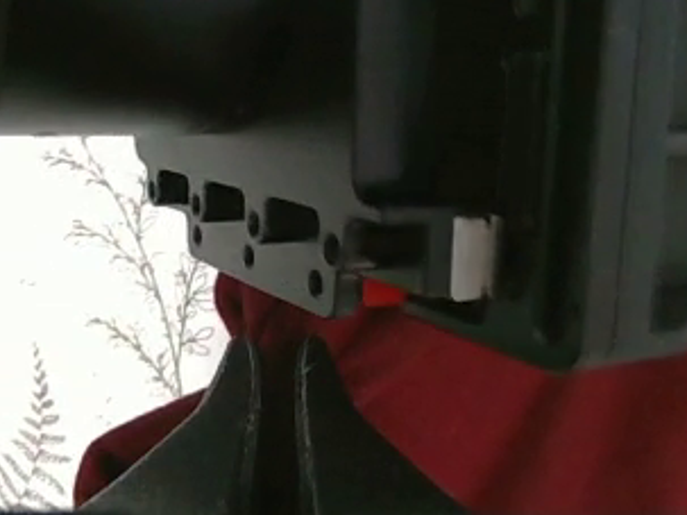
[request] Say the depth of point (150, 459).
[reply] Around 9.3cm.
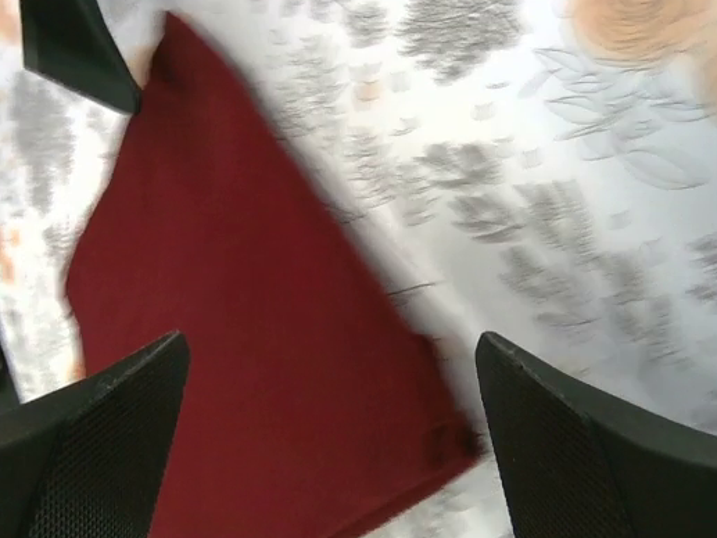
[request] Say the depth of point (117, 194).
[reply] Around 34.1cm.
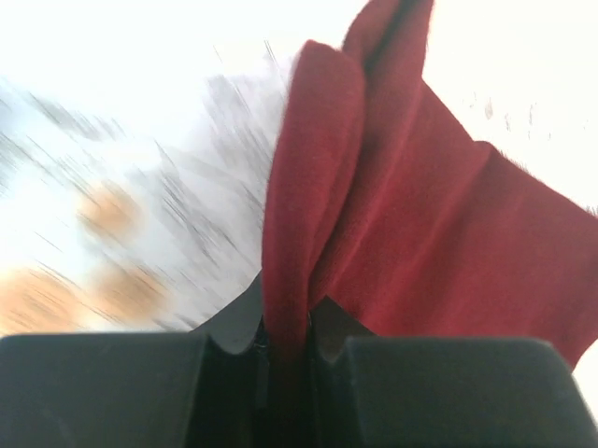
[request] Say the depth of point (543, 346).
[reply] Around 3.3cm.
